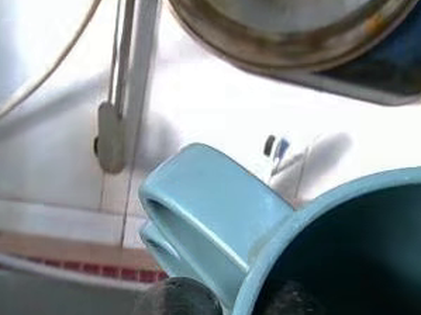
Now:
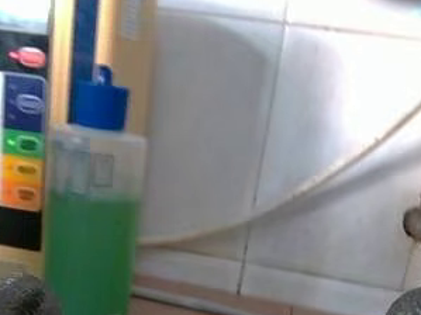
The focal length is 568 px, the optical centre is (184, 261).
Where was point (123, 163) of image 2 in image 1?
out of view
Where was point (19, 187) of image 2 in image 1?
out of view
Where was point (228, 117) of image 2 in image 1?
out of view
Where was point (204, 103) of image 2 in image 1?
out of view
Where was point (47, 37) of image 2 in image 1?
out of view
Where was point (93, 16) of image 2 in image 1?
out of view
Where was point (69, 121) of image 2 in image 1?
out of view
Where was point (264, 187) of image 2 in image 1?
out of view
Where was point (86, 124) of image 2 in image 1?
out of view
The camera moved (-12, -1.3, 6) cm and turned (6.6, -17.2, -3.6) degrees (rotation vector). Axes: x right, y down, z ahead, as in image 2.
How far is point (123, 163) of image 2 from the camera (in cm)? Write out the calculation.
Same point in image 1: out of view, so can't triangulate
Depth by eye ≈ 33.6 cm
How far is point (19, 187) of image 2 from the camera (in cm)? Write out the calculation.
Same point in image 1: out of view, so can't triangulate
Depth by eye ≈ 42.4 cm
